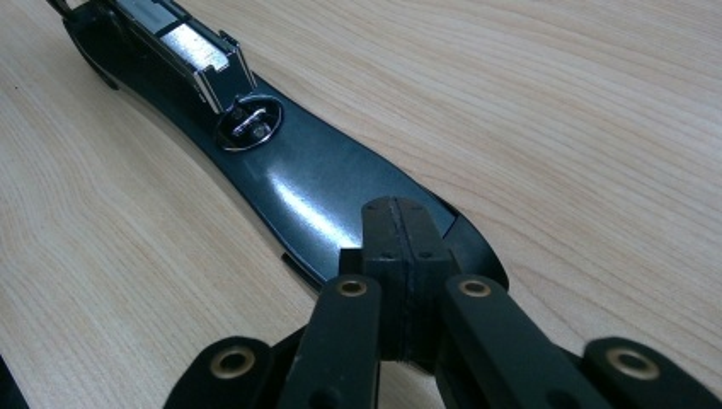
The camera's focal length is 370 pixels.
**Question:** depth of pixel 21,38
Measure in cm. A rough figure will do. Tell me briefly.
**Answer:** The depth is 21 cm.

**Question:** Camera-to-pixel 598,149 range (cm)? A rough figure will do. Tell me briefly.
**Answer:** The camera is 14 cm from pixel 598,149.

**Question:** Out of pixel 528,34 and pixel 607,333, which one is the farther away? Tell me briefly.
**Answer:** Pixel 528,34 is farther.

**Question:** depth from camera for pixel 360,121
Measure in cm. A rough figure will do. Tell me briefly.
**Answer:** It's about 16 cm away.

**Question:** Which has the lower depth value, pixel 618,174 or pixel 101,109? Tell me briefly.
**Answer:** Pixel 618,174 is nearer.

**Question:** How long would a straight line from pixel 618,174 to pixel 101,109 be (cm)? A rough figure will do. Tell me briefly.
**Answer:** About 23 cm, straight-line.

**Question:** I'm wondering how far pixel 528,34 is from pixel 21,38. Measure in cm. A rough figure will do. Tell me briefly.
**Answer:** roughly 27 cm

